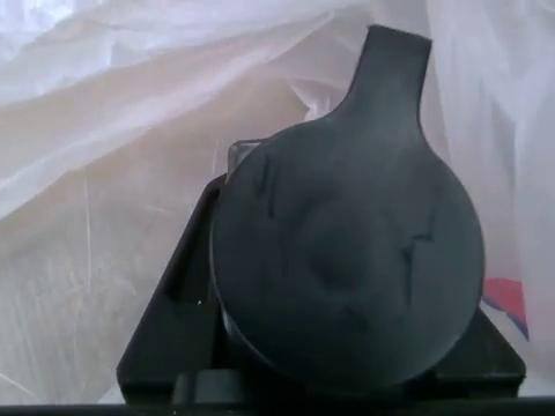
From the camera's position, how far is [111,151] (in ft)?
0.540

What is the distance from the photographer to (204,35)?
178 millimetres

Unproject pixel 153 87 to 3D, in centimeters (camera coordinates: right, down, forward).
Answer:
(-5.8, -5.6, 17.2)

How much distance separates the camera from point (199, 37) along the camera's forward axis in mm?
178

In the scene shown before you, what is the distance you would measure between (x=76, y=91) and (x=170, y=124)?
0.043 meters

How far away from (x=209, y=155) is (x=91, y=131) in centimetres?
5.3

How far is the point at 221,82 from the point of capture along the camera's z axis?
180mm

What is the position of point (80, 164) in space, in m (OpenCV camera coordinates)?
(-0.085, -0.019, 0.159)

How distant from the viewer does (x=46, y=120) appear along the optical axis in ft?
0.521

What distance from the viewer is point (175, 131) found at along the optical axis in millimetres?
174

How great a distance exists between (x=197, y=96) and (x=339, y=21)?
7.9 cm

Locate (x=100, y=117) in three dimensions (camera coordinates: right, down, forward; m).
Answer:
(-0.080, -0.041, 0.165)

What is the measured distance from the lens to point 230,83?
0.182 m

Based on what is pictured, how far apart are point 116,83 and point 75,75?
17 millimetres

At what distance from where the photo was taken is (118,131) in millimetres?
166

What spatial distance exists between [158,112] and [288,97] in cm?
6.3

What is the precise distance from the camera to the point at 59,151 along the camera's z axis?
6.15 inches
